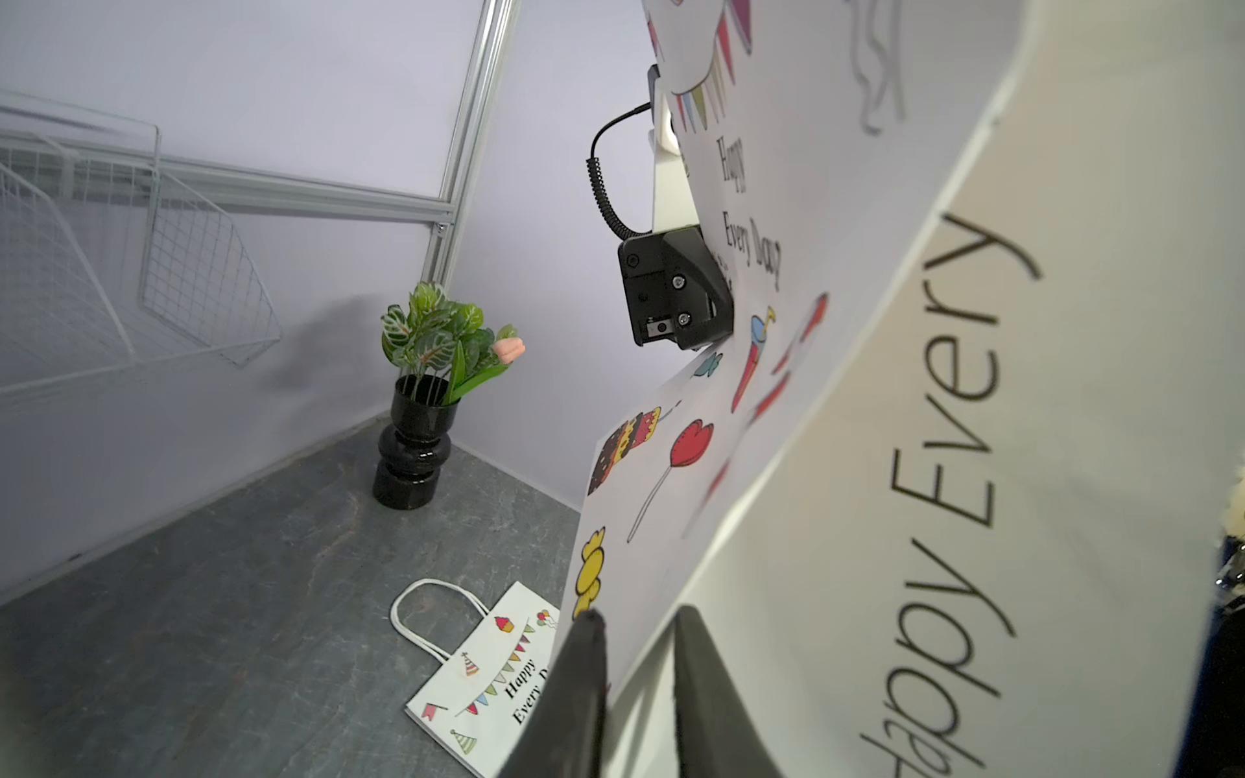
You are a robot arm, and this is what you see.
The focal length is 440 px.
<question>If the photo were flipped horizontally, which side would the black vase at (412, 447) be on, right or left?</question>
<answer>right</answer>
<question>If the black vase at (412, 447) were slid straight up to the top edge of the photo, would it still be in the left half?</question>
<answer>yes</answer>
